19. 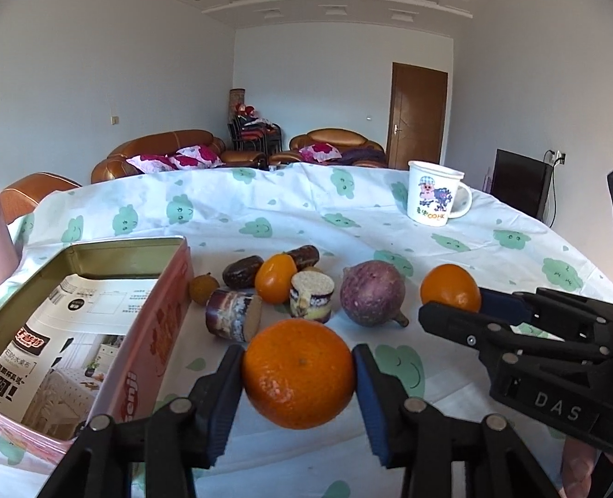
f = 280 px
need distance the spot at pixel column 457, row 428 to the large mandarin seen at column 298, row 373 5.8 centimeters
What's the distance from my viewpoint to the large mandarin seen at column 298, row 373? 9.3 centimeters
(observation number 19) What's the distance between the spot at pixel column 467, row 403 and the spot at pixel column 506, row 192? 219.7 centimeters
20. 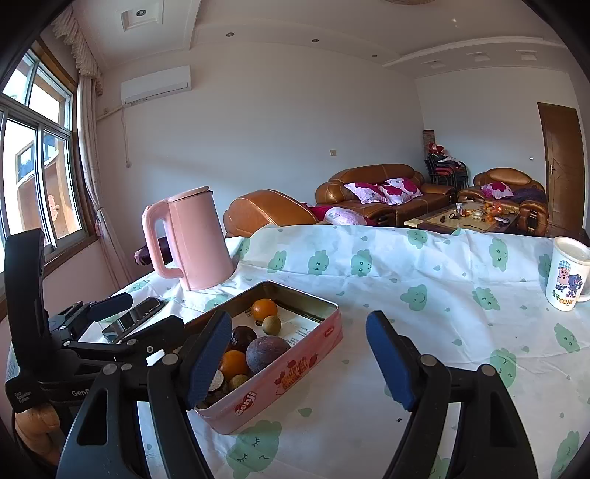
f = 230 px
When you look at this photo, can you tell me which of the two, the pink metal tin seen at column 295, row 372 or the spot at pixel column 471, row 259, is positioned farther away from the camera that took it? The spot at pixel column 471, row 259
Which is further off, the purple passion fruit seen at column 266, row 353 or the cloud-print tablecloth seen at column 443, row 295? The cloud-print tablecloth
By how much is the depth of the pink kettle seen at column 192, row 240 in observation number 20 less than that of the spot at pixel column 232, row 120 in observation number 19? 359.6 centimeters
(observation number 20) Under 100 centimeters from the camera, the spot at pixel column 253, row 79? No
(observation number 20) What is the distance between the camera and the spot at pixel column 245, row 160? 237.8 centimeters
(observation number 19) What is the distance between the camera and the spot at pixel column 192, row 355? 17.3 centimeters
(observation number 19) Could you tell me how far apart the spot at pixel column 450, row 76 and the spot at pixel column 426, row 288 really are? 487.1 centimeters
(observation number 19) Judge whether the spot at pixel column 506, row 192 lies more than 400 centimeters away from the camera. No
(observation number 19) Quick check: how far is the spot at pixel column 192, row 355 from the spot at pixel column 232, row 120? 454.6 centimeters
